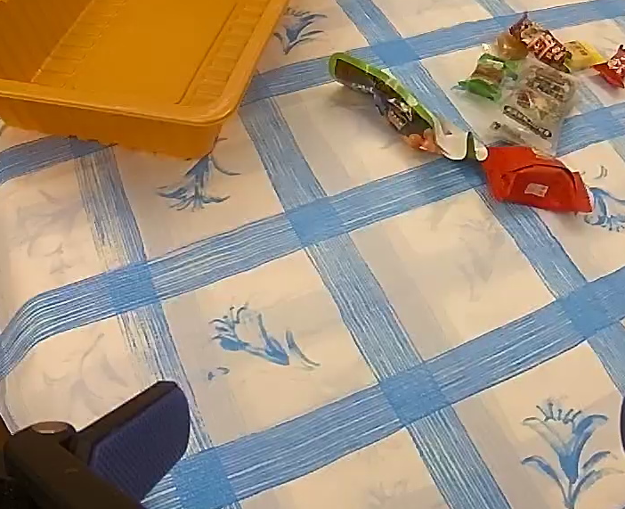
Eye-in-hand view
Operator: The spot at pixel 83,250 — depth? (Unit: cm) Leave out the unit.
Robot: 37.1
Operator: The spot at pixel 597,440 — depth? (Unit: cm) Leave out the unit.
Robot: 30.8
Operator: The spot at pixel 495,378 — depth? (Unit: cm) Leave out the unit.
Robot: 33.0
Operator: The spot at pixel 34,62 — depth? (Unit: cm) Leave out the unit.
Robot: 45.0
